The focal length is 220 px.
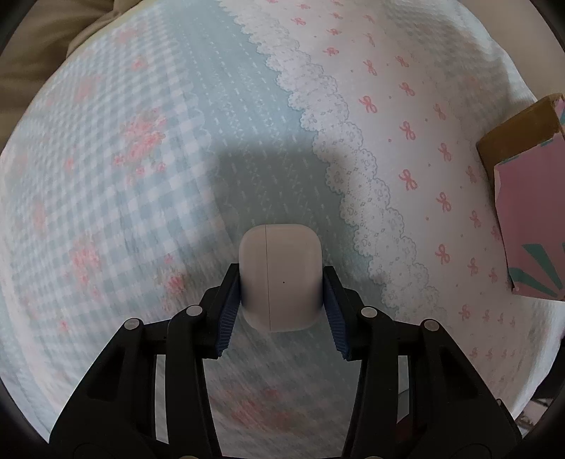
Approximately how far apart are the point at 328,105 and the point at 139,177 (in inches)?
6.30

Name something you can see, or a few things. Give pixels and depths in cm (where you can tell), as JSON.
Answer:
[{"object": "white earbud case", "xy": [280, 277], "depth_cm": 11.0}, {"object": "box", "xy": [530, 198]}]

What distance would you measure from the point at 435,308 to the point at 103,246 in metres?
0.274

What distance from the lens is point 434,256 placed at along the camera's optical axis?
0.136 m

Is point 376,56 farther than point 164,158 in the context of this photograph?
Yes

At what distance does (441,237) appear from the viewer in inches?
5.46

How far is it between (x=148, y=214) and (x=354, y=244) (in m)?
0.147

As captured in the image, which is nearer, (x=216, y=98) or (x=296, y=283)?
(x=296, y=283)

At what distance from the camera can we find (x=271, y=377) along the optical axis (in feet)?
0.401

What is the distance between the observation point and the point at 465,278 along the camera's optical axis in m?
0.133

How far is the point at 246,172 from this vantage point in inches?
5.63

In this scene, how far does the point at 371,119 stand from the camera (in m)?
0.152

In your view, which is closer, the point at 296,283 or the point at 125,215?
the point at 296,283

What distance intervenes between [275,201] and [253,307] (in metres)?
0.068

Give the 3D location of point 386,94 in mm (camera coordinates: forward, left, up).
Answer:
(156, -94, 112)

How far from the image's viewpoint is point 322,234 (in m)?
0.138

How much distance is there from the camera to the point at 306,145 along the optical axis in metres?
0.147

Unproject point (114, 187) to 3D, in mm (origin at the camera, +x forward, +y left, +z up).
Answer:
(140, 140, 26)
